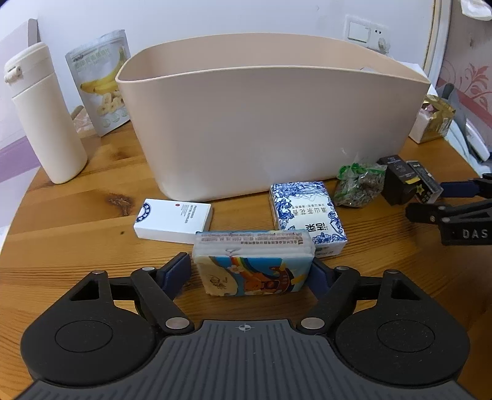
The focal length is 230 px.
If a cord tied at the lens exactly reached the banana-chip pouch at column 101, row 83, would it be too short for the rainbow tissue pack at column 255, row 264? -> no
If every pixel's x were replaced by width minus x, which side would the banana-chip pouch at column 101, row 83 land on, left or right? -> right
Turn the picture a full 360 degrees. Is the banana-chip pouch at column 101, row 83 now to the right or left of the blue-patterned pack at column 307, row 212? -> left
